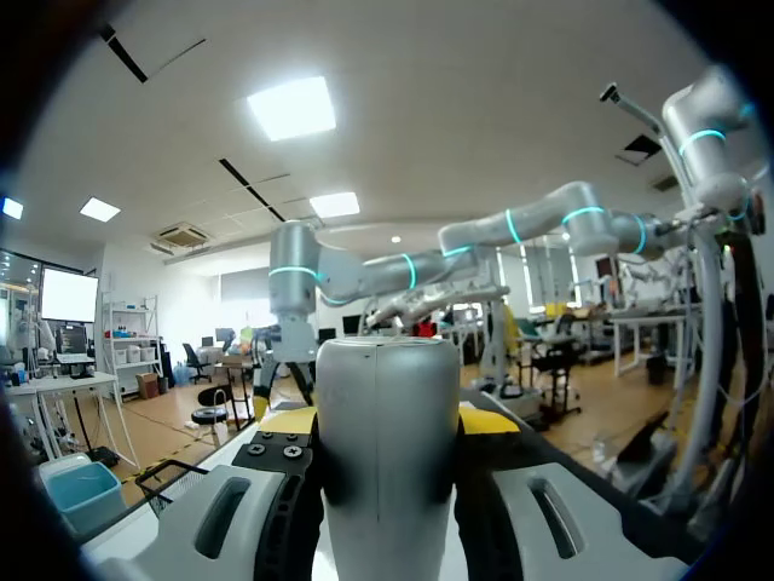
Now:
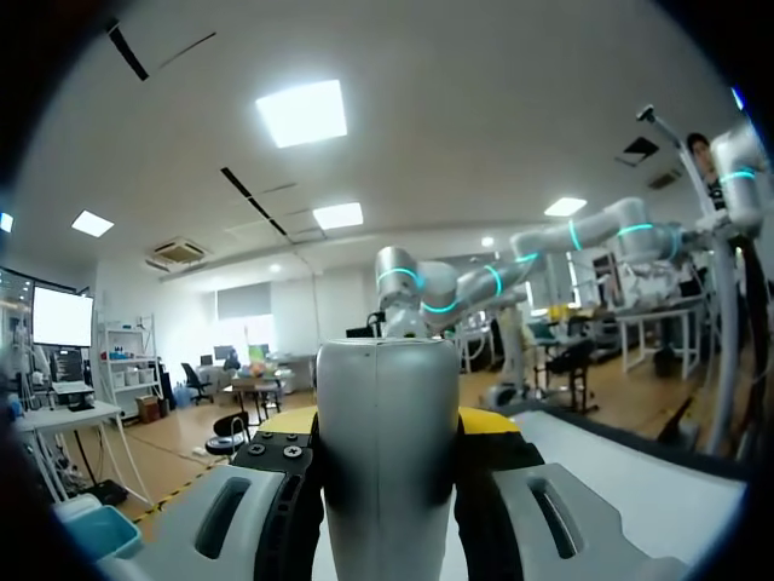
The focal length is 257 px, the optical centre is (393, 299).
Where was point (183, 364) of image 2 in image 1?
[184, 345]
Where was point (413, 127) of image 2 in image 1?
[401, 120]
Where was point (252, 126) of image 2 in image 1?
[246, 121]
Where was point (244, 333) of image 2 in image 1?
[246, 317]
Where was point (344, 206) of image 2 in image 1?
[339, 195]
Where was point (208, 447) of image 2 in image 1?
[194, 417]
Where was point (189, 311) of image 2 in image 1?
[192, 294]
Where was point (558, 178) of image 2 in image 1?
[556, 174]
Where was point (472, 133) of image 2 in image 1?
[462, 126]
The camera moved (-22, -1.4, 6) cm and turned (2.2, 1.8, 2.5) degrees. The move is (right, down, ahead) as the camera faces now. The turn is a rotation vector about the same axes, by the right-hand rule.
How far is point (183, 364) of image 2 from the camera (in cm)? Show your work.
Same point in image 1: (184, 345)
Lens distortion: too large to triangulate
Depth by eye ≈ 357.2 cm
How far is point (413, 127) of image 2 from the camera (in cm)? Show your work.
Same point in image 1: (401, 120)
Lens distortion: too large to triangulate
Depth by eye ≈ 179.0 cm
